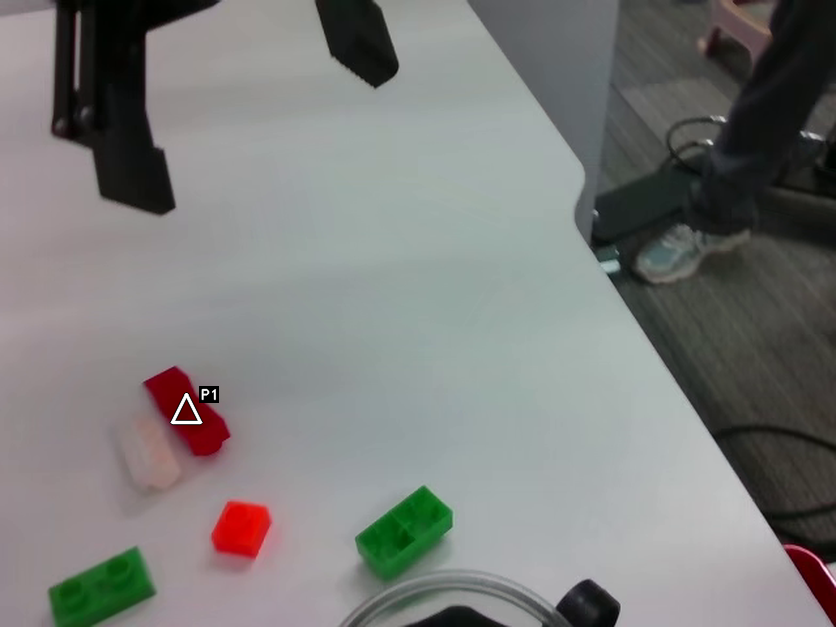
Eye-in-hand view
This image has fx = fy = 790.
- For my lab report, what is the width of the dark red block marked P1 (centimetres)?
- Close to 1.6cm.
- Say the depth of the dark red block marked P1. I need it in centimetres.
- 33.1cm or so.
